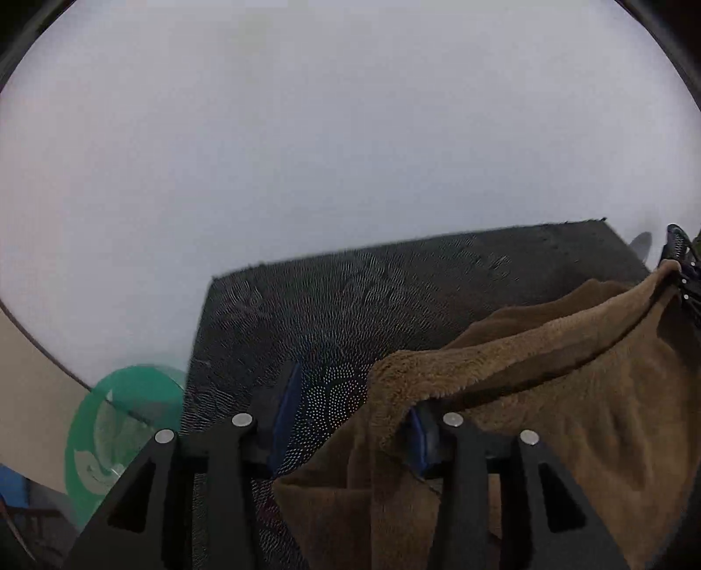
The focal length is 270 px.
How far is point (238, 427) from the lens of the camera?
7.1 centimetres

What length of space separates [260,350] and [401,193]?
0.236 meters

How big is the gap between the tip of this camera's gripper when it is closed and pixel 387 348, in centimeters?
11.6

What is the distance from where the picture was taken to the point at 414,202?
310 mm

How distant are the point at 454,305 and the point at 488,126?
0.221 metres

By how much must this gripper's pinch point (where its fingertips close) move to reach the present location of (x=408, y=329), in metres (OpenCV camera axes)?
(0.062, -0.006, 0.120)

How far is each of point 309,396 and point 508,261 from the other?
0.282 metres

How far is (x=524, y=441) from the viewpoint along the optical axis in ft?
0.204

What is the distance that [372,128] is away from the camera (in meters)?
0.240

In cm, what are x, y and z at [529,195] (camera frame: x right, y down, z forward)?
(28.0, -15.6, 31.5)

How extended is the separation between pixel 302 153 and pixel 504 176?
264 mm

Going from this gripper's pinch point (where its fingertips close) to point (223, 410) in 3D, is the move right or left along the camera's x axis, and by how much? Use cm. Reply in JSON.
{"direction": "left", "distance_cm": 10.7}

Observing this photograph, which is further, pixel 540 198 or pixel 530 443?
pixel 540 198

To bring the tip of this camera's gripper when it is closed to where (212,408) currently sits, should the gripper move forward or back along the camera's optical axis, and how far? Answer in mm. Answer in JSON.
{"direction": "forward", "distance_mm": 79}

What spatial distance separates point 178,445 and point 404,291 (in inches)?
9.93

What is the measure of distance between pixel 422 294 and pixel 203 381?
23.9cm

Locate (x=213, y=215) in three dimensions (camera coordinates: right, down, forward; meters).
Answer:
(-0.154, -0.099, 0.282)

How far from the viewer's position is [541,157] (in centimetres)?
26.8

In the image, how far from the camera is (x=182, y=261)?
31.4 cm

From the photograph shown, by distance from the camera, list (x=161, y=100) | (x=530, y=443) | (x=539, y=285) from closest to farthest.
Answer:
(x=530, y=443)
(x=161, y=100)
(x=539, y=285)

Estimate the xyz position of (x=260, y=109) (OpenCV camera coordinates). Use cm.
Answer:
(-8.2, -18.7, 21.0)

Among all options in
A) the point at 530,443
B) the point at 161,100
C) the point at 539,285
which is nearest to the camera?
the point at 530,443

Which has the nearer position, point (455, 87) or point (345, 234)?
point (455, 87)

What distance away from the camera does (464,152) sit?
266 millimetres

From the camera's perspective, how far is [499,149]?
0.858ft

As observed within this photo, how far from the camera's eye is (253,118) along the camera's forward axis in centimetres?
21.5
